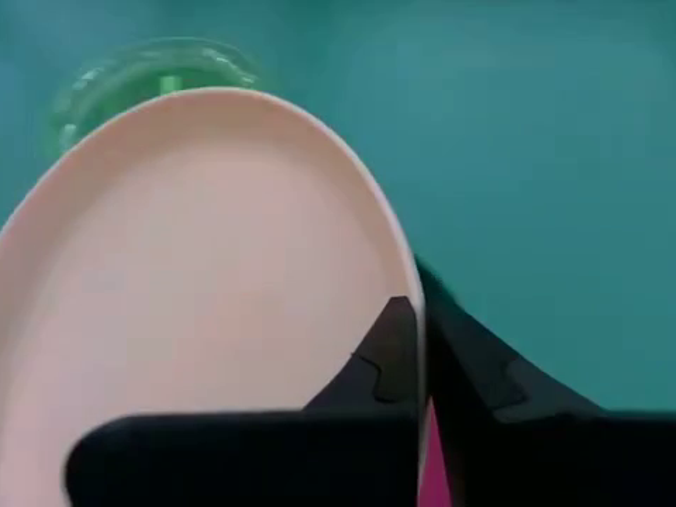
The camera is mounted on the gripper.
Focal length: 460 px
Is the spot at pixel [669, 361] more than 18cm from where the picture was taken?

Yes

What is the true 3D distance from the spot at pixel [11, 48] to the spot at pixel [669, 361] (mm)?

Straight-line distance, the spot at pixel [11, 48] to the spot at pixel [669, 361]: 546mm.

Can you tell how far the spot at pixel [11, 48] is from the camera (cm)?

From the viewpoint of this photo, the spot at pixel [11, 48] is 40.6cm away.

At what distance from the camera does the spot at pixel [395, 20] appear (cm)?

Looking through the camera, the spot at pixel [395, 20] is about 41.0cm away.

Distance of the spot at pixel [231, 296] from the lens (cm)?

The distance between the lens and the spot at pixel [231, 296] is 14.5cm.

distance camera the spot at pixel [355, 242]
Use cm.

The camera is separated from the spot at pixel [355, 242] by 13.3cm.

